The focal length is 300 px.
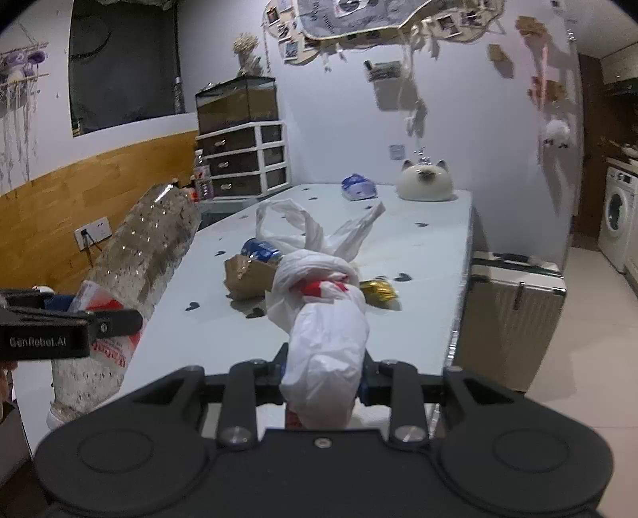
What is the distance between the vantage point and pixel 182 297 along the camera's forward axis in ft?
1.524

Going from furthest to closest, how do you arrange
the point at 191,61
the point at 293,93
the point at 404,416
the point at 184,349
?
the point at 191,61
the point at 293,93
the point at 184,349
the point at 404,416

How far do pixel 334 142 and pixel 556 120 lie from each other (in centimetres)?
83.6

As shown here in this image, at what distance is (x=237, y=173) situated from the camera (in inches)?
42.56

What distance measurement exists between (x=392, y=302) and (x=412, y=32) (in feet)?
3.135

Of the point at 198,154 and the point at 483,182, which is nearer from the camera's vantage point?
the point at 483,182

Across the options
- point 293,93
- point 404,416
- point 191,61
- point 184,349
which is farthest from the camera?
point 191,61

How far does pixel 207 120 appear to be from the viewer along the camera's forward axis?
41.57 inches

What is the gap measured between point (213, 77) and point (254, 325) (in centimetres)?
138.3

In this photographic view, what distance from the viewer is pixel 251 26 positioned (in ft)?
3.096

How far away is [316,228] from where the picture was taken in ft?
0.606

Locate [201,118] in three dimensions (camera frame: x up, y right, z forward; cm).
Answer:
(67.7, -53.3, 106.4)

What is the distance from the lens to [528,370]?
2.830ft

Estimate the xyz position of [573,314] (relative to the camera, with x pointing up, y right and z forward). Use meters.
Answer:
(-0.232, 1.505, 1.329)

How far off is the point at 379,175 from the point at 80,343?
3.579ft

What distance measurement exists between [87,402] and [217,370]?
169 mm

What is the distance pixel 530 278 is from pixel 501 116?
53.9 cm

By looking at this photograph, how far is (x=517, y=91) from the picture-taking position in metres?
0.674

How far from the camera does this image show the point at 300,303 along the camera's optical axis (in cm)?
15.5

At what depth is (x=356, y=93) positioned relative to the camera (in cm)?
94.5

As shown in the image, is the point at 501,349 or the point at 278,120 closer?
the point at 501,349

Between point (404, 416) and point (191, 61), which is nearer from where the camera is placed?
point (404, 416)

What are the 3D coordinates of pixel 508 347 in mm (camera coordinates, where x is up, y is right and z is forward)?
(-246, 633, 870)
